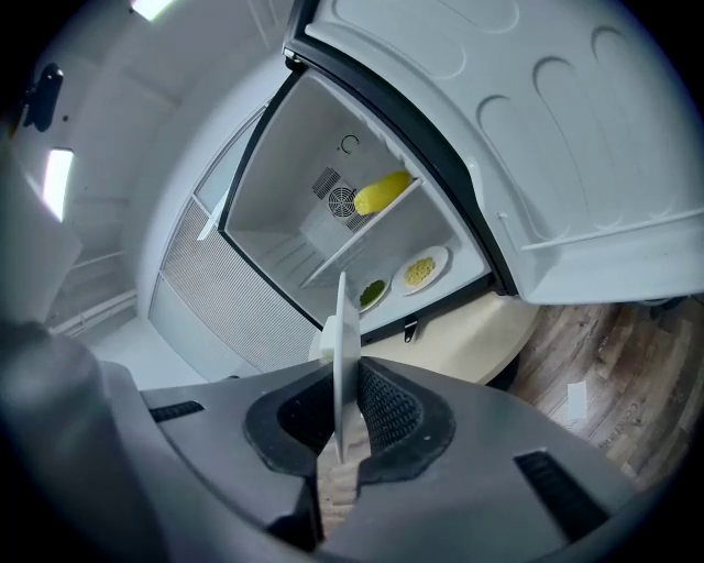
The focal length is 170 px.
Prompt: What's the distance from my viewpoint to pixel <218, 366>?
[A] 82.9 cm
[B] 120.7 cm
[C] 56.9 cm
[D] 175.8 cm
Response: [D] 175.8 cm

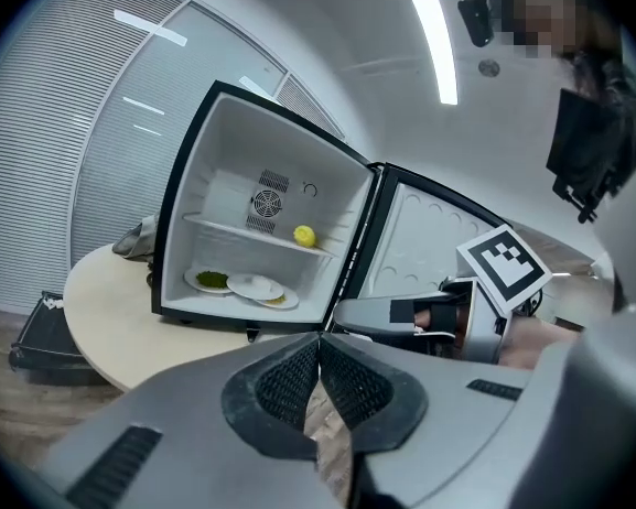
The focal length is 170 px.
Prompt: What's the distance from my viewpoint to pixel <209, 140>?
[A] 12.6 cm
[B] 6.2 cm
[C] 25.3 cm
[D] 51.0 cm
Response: [C] 25.3 cm

